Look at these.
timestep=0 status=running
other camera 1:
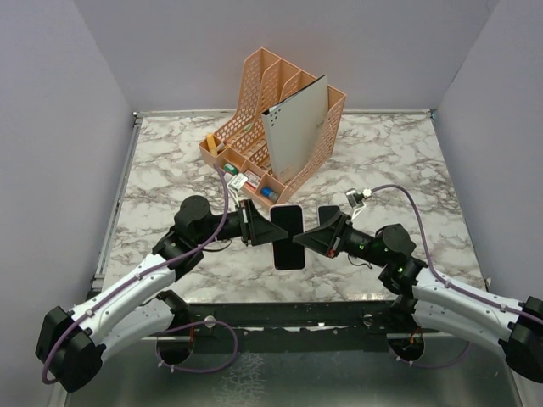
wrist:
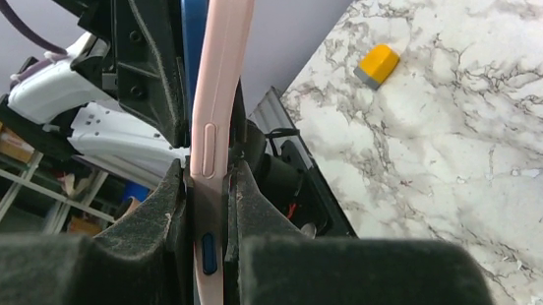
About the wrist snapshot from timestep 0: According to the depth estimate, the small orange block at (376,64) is 487 millimeters from the camera.
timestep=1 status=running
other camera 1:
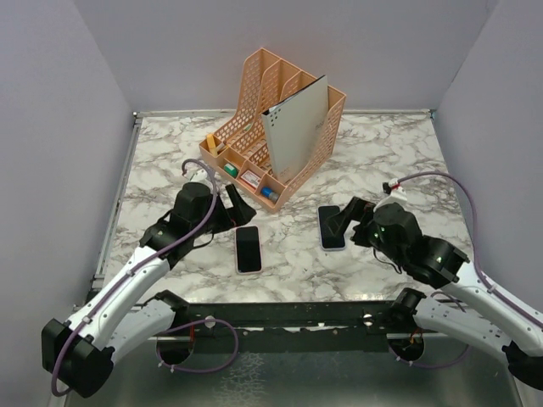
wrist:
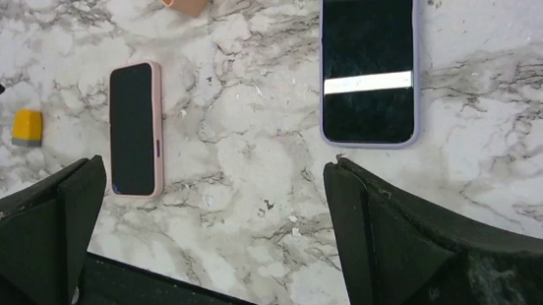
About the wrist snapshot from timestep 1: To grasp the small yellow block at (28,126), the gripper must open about 44 millimeters.
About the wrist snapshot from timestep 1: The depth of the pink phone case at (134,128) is 431 millimeters.
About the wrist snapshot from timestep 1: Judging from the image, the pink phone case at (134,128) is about 147 millimeters long.
